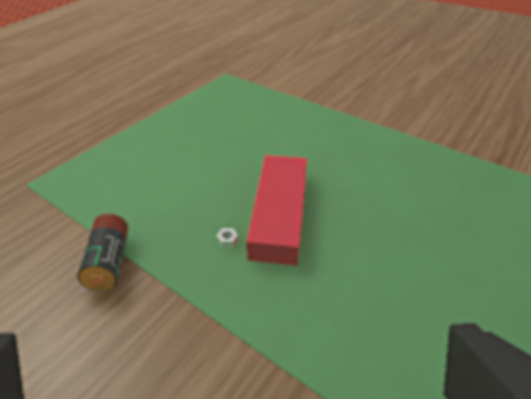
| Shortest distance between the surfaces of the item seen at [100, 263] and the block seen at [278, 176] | 3.4 in |
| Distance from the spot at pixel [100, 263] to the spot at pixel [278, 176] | 6.0 in |
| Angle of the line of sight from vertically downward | 49 deg |
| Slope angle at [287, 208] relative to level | 0 deg |
